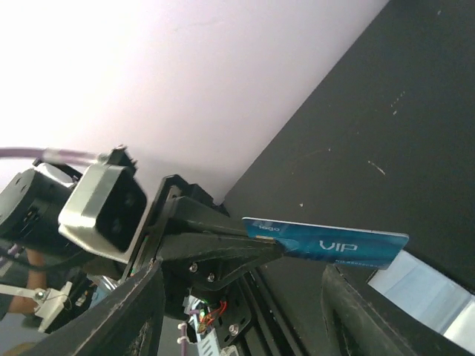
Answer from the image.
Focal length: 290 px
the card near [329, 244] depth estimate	17.1 centimeters
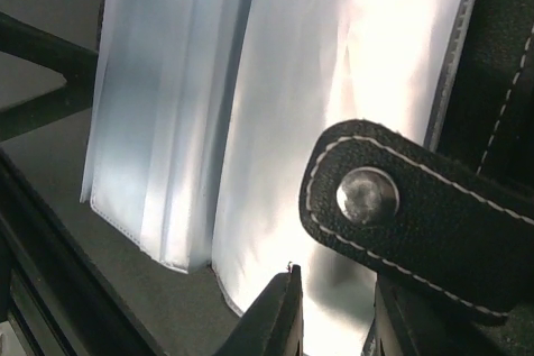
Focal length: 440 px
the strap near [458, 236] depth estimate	6.4 centimeters
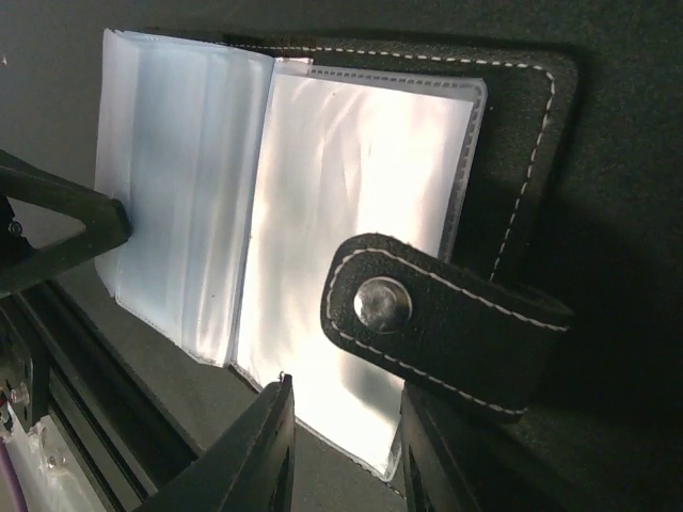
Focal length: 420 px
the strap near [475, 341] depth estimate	6.4 centimeters
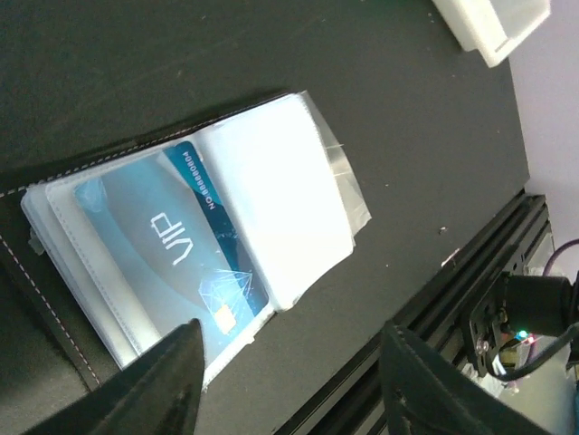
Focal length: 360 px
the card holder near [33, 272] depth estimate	11.6 centimeters
